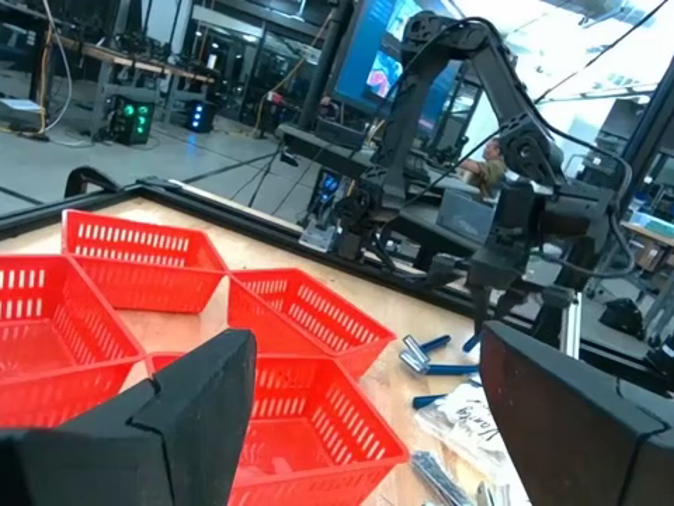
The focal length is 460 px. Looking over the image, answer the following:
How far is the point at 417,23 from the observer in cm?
66.6

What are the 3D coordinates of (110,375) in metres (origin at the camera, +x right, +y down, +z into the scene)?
(-0.141, 0.077, 0.277)

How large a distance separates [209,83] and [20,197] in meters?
2.62

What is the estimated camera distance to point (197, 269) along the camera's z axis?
44.4cm

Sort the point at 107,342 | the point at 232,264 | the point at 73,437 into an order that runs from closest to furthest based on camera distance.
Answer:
the point at 73,437 < the point at 107,342 < the point at 232,264

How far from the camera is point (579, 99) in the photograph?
3763 millimetres

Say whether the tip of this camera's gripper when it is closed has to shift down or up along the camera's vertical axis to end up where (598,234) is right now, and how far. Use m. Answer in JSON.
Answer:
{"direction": "up", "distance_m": 0.043}

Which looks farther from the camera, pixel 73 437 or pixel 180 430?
pixel 180 430

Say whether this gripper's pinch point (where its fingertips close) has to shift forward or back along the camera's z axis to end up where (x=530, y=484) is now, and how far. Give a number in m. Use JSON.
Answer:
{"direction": "back", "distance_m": 0.024}

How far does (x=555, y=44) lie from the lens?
3936 mm

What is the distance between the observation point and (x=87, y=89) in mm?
3991

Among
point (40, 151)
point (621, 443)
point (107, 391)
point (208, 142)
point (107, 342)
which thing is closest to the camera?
point (621, 443)

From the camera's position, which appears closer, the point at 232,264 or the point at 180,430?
the point at 180,430

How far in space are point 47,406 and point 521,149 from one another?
55.1cm

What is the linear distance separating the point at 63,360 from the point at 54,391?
108mm

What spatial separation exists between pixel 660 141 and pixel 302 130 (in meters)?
0.93

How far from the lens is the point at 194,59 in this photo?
4.46 meters

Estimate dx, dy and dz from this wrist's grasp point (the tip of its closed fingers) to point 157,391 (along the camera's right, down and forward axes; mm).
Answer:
(-34, 1, -42)

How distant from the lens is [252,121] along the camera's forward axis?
4646mm

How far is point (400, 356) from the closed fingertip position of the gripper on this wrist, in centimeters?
46.0

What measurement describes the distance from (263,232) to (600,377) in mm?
717

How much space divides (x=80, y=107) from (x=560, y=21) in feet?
14.55

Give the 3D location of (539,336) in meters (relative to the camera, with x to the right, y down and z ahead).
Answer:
(0.342, 0.142, 0.775)

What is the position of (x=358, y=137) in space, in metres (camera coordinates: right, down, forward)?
(0.061, -0.329, 1.303)

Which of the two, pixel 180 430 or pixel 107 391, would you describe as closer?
pixel 180 430

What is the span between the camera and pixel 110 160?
11.010ft

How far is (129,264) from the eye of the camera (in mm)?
411
